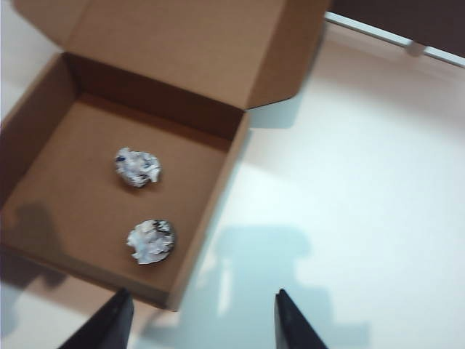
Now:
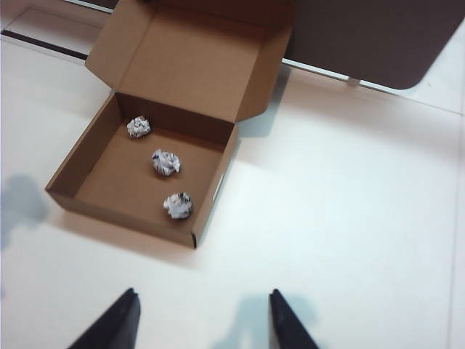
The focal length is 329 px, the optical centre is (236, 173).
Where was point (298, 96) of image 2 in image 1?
[338, 67]
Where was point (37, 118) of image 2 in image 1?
out of view
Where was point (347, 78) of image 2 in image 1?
[409, 42]
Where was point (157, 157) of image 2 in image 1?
[123, 159]
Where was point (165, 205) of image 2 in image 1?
[130, 240]
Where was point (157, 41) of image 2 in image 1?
out of view
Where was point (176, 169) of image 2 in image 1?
[153, 178]
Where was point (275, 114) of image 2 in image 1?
[303, 93]
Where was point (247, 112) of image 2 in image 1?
[265, 94]
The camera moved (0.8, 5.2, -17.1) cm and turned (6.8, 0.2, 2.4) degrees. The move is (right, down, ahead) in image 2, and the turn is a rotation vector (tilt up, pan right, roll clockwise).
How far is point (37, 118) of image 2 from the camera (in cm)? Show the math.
In image 1: out of view, so can't triangulate
Estimated depth ≈ 55.5 cm
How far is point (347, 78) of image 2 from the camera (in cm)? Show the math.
In image 1: (409, 42)
Lens distortion: small
With the camera's turn undone = (409, 42) rotated by (-6.8, -0.2, -2.4) degrees = (396, 79)
Parallax in x = 396 - 347 = 49 px
Pixels from centre = 396 - 236 = 160 px
Depth = (focal length · move right - pixels from centre · move ahead) / parallax = (329 · 0.8 - 160 · (-17.1)) / 49 = (263.2 - (-2736)) / 49 = 2999.2 / 49 = 61.2 cm
